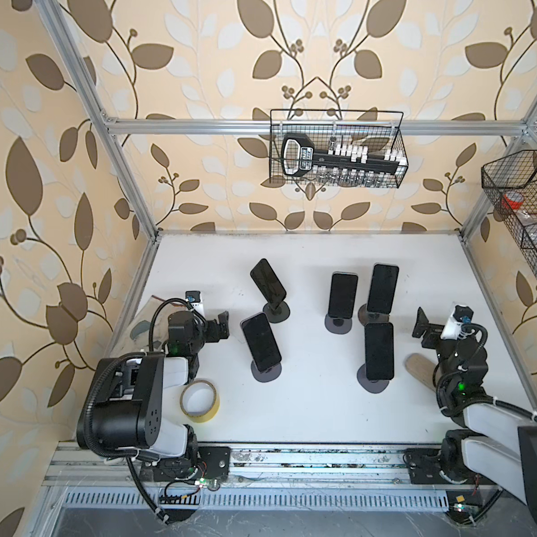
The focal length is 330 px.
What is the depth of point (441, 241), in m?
1.21
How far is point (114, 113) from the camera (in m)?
0.92
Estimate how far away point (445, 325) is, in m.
0.76
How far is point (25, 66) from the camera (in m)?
0.69
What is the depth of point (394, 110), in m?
0.89
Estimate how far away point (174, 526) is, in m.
0.69
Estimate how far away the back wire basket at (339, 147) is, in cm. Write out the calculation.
Opposite edges: (338, 185), (340, 109)
Real size ≈ 21.7 cm
Size in pixels = √((340 − 338)² + (185 − 109)²) = 76 px
Distance from the camera = focal length × real size / size in pixels = 330 × 21.7 / 76 = 94.2 cm
